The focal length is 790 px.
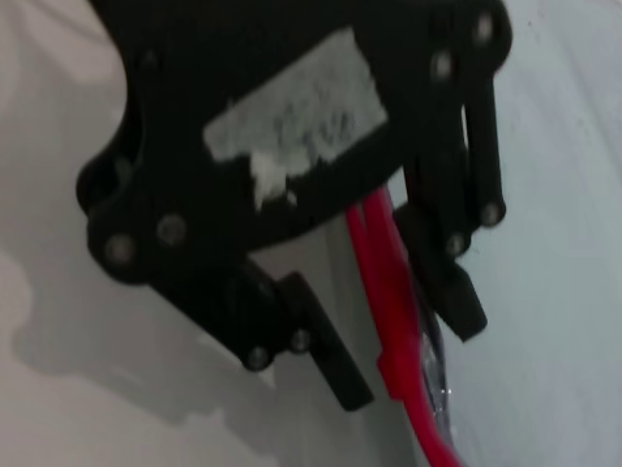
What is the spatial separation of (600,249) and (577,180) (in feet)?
0.12

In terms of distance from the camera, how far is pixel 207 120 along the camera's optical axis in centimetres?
13.1

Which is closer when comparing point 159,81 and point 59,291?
point 159,81

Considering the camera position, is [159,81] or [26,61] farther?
[26,61]

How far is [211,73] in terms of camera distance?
0.422 ft

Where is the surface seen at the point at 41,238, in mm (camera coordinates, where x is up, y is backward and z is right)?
(-1, -217, -73)

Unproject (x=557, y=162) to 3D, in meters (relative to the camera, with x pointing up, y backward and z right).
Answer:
(0.034, -0.374, 0.117)

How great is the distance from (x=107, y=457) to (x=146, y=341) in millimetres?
34

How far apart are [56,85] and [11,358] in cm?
7.8

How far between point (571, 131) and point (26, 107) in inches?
10.34

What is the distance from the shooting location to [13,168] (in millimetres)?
218

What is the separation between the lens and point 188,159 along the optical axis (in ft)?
0.44

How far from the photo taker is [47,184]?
0.729 feet

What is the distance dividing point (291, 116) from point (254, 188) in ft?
0.05

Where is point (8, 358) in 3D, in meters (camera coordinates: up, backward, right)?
(-0.032, -0.206, -0.078)

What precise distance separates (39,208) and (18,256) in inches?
0.59

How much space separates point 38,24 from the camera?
230 mm

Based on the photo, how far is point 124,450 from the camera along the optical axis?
21.8 centimetres

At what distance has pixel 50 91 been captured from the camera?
229 mm

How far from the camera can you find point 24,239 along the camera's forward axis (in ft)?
0.70
